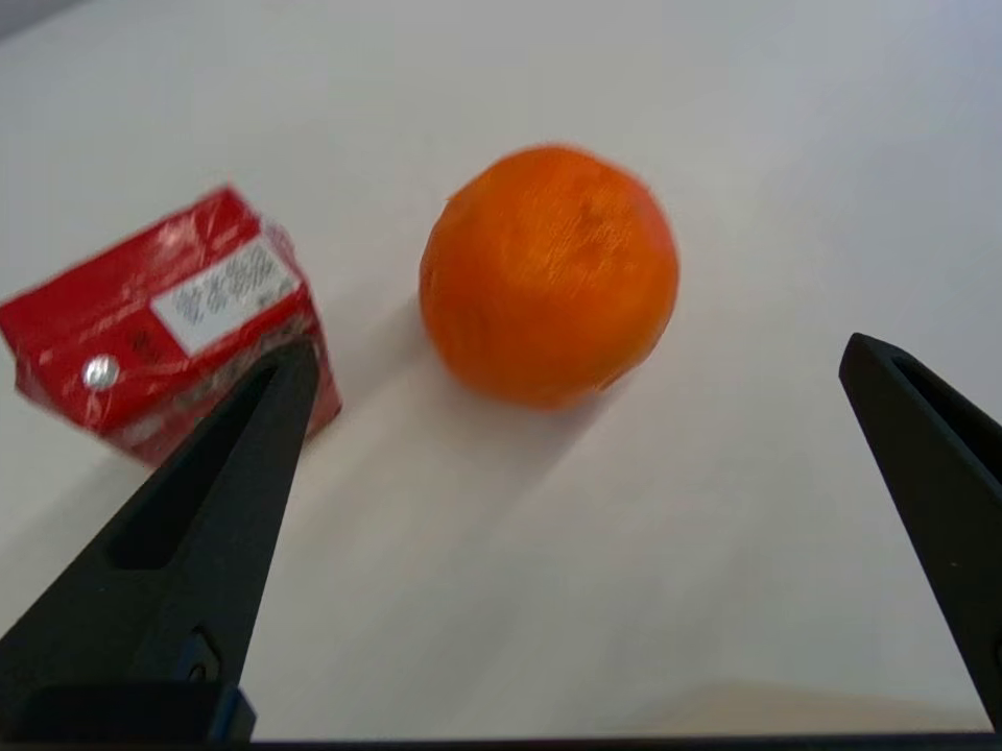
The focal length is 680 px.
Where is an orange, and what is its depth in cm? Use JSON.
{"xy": [550, 273], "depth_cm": 17.0}
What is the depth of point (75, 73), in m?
0.239
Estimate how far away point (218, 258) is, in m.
0.137
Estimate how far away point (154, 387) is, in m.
0.126
